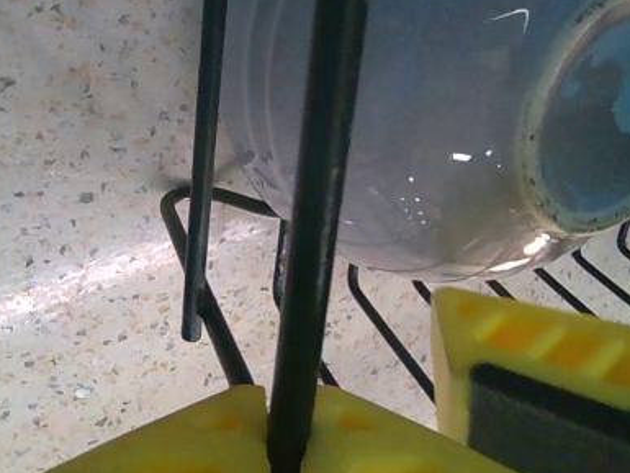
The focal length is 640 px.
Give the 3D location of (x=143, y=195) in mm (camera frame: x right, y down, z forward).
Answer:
(-48, -12, 176)

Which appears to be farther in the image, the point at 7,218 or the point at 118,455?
the point at 7,218

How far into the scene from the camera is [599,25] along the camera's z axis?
108 mm

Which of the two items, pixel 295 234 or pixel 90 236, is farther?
pixel 90 236

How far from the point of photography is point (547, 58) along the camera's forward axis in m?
0.106

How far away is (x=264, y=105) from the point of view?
0.430ft

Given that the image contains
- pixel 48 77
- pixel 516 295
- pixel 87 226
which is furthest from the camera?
pixel 516 295

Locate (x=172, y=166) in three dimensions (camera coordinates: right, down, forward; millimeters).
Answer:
(-40, -20, 177)

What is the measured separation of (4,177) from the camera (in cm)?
15.6

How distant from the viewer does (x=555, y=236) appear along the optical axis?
0.129 m

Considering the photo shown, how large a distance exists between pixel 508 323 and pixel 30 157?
11.9 cm

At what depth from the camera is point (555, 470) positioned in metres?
0.097

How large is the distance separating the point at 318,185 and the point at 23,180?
0.121 meters

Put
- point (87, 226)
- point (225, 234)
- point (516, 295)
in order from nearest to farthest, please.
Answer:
point (87, 226), point (225, 234), point (516, 295)

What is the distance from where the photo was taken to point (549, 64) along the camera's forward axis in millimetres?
106

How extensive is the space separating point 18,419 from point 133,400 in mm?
34

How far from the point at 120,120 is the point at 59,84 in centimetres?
1.8

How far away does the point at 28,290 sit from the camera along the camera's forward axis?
0.560 feet

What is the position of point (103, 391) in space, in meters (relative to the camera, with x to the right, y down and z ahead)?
(-0.065, 0.048, 0.195)

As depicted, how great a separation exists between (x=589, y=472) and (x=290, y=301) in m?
0.052

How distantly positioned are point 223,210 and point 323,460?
0.417 feet

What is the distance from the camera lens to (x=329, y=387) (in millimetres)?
90

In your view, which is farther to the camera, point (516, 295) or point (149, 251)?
point (516, 295)
